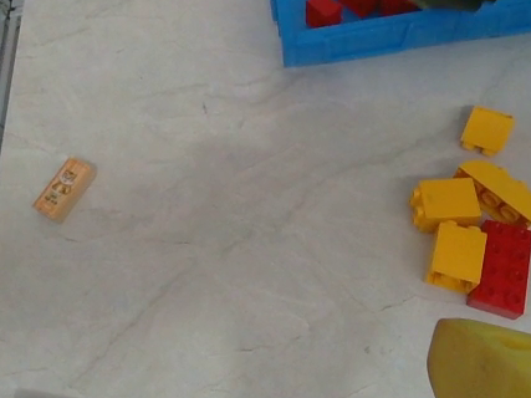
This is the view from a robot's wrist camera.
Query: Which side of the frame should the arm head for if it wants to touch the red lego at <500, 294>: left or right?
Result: right
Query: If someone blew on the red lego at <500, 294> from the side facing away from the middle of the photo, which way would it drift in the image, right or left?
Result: left
